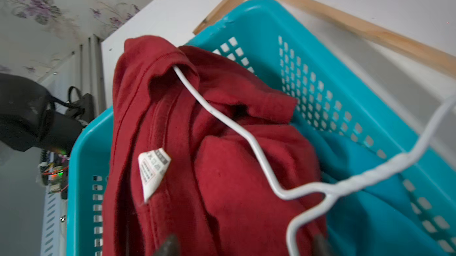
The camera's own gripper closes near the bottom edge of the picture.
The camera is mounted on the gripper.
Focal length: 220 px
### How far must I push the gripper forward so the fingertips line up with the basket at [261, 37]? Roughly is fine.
That'd be 7 in.

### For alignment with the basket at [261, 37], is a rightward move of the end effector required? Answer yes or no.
yes

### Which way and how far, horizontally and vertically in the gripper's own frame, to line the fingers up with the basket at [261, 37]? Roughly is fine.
Move 1 in right and 2 in up.

